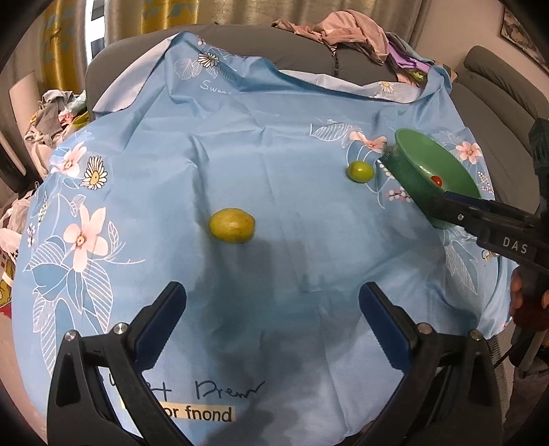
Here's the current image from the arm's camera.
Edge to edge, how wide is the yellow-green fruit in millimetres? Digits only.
45
